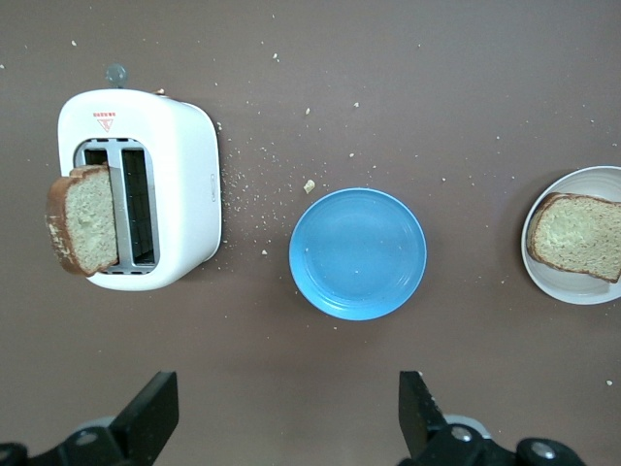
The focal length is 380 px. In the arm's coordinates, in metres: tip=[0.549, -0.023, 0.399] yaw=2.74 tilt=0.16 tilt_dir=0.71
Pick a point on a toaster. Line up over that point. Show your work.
Toaster: at (156, 141)
Spot straight below the gripper: (326, 216)
Error right in the picture ≈ -0.170 m
Error up in the picture ≈ 0.109 m
Picture right, in the arm's axes = (cos(yaw), sin(yaw)) = (cos(2.74), sin(2.74)) = (-0.920, 0.391)
Picture up, in the arm's axes = (-sin(yaw), cos(yaw)) = (-0.391, -0.920)
Move = error right × picture right + error up × picture up = -0.170 × (-0.920, 0.391) + 0.109 × (-0.391, -0.920) = (0.114, -0.167) m
New position = tip + move = (0.549, -0.023) + (0.114, -0.167) = (0.663, -0.190) m
Distance to move = √(0.114² + (-0.167)²) = 0.202 m
Lined up to begin with (within 0.02 m)? 0.202 ≥ 0.02, so no
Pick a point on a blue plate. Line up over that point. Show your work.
Blue plate: at (356, 248)
Spot straight below the gripper: (326, 216)
Error right in the picture ≈ 0.045 m
Error up in the picture ≈ -0.047 m
Picture right, in the arm's axes = (cos(yaw), sin(yaw)) = (cos(2.74), sin(2.74)) = (-0.920, 0.391)
Picture up, in the arm's axes = (-sin(yaw), cos(yaw)) = (-0.391, -0.920)
Move = error right × picture right + error up × picture up = 0.045 × (-0.920, 0.391) + (-0.047) × (-0.391, -0.920) = (-0.023, 0.061) m
New position = tip + move = (0.549, -0.023) + (-0.023, 0.061) = (0.526, 0.038) m
Distance to move = √((-0.023)² + 0.061²) = 0.065 m
Lined up to begin with (within 0.02 m)? 0.065 ≥ 0.02, so no
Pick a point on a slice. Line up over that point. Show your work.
Slice: at (81, 208)
Spot straight below the gripper: (326, 216)
Error right in the picture ≈ -0.228 m
Error up in the picture ≈ 0.046 m
Picture right, in the arm's axes = (cos(yaw), sin(yaw)) = (cos(2.74), sin(2.74)) = (-0.920, 0.391)
Picture up, in the arm's axes = (-sin(yaw), cos(yaw)) = (-0.391, -0.920)
Move = error right × picture right + error up × picture up = -0.228 × (-0.920, 0.391) + 0.046 × (-0.391, -0.920) = (0.192, -0.131) m
New position = tip + move = (0.549, -0.023) + (0.192, -0.131) = (0.741, -0.154) m
Distance to move = √(0.192² + (-0.131)²) = 0.232 m
Lined up to begin with (within 0.02 m)? 0.232 ≥ 0.02, so no
